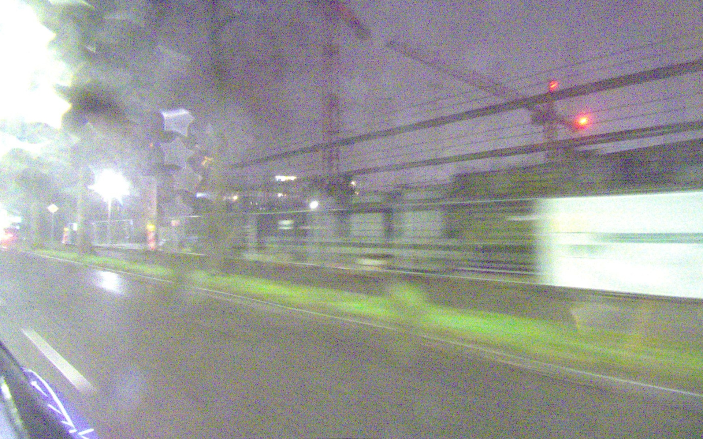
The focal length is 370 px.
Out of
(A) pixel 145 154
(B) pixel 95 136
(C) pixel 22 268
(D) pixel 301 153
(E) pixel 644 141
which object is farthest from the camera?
(D) pixel 301 153

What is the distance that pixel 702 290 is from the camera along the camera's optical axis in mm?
6042

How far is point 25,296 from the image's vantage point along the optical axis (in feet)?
27.5

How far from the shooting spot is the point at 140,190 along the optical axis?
2275 inches

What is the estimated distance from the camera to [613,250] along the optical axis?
268 inches

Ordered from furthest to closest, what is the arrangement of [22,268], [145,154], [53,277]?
[145,154]
[22,268]
[53,277]

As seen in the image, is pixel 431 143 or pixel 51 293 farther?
pixel 431 143

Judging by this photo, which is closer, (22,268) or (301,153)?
(22,268)

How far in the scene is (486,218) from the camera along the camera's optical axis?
17.8m

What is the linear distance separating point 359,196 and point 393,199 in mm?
2479

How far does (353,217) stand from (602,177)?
1316 centimetres

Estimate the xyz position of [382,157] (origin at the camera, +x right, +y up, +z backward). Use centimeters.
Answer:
(206, 331, -2052)

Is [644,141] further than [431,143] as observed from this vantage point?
No

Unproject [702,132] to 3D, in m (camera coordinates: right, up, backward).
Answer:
(12.07, 2.84, -12.36)

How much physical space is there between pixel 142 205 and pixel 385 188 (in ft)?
162

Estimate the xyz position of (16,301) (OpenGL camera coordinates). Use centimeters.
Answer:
(-700, -173, -776)

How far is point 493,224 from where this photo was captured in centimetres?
1757

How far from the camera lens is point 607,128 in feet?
45.6

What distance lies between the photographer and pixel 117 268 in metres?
13.9

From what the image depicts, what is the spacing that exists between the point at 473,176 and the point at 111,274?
16.3 metres

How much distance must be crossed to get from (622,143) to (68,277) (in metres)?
20.4

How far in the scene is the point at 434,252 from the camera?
59.7ft

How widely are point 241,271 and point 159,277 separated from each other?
104 inches
